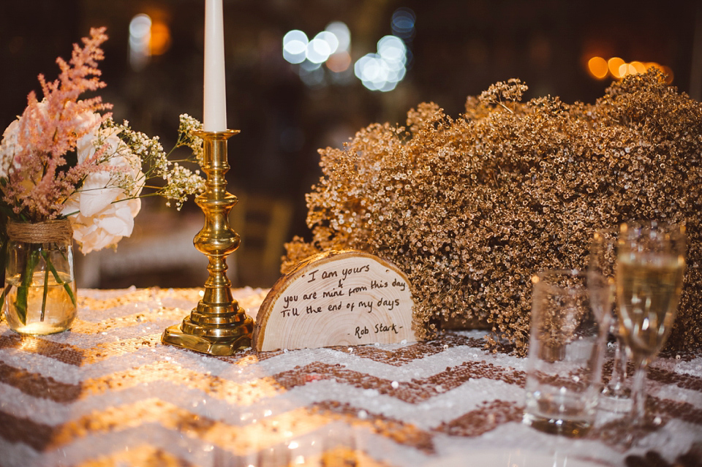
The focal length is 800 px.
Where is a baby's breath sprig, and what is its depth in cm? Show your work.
Location: (163, 162)
Edges: (104, 124), (204, 187)
Span in the image = sqrt((204 - 104)**2 + (187 - 124)**2) = 118 px
Physical span ~ 12.2 cm
Depth = focal length * physical span / span in the image = 800 * 12.2 / 118 = 82.7 cm
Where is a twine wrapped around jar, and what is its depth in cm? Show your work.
Location: (40, 231)
Edges: (7, 231), (72, 231)
Span in the image = 72 - 7 = 65 px
Physical span ~ 6.5 cm
Depth = focal length * physical span / span in the image = 800 * 6.5 / 65 = 80.0 cm
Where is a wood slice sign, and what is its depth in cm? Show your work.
Location: (336, 304)
Edges: (257, 317), (410, 292)
Span in the image = sqrt((410 - 257)**2 + (317 - 292)**2) = 155 px
Physical span ~ 16.0 cm
Depth = focal length * physical span / span in the image = 800 * 16.0 / 155 = 82.6 cm
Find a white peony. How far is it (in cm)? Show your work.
Location: (103, 193)
Edges: (99, 115), (100, 248)
Span in the image = sqrt((100 - 99)**2 + (248 - 115)**2) = 133 px
Physical span ~ 13.6 cm
Depth = focal length * physical span / span in the image = 800 * 13.6 / 133 = 81.8 cm
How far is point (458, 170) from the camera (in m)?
0.811
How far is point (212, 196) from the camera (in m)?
0.800
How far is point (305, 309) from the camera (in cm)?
81.1
